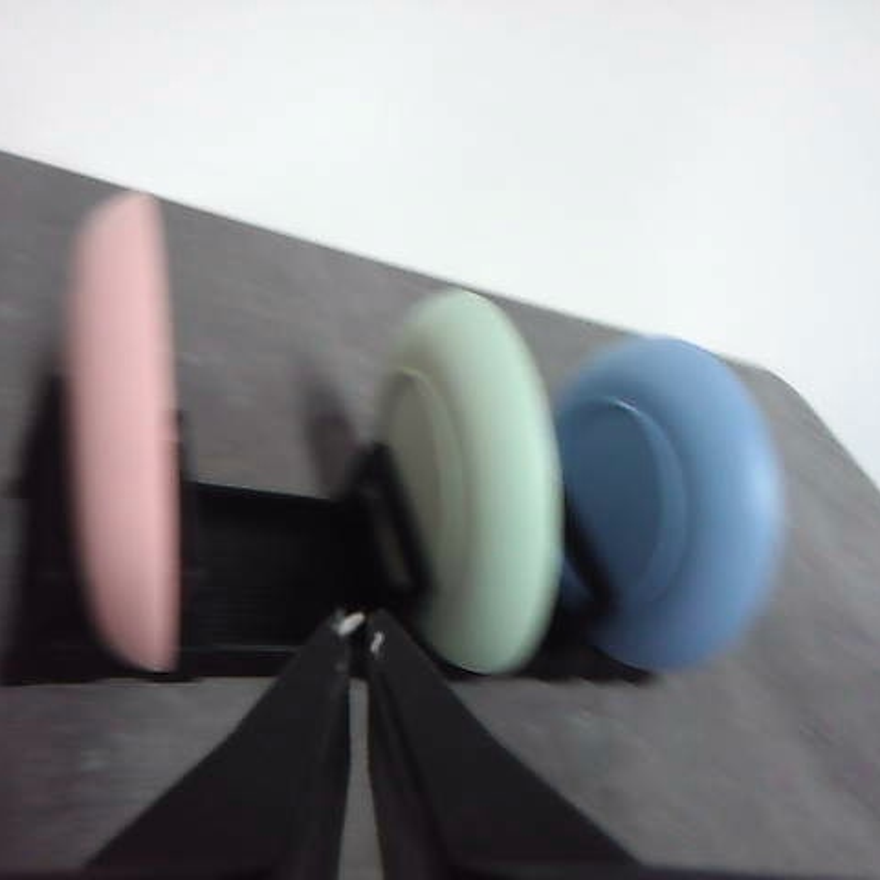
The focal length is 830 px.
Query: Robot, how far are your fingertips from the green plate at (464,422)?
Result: 246 millimeters
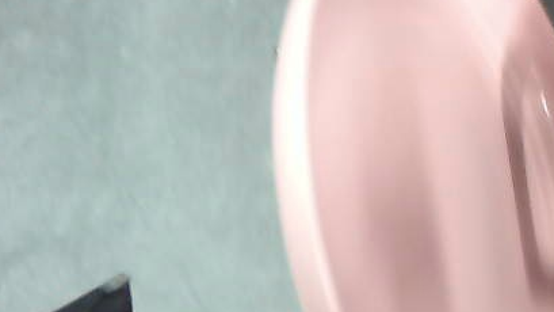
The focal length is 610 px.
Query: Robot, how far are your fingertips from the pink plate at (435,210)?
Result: 95 millimeters
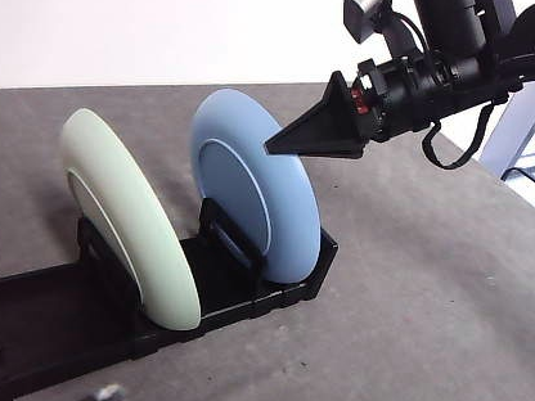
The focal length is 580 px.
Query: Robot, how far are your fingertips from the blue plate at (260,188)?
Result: 396 millimeters
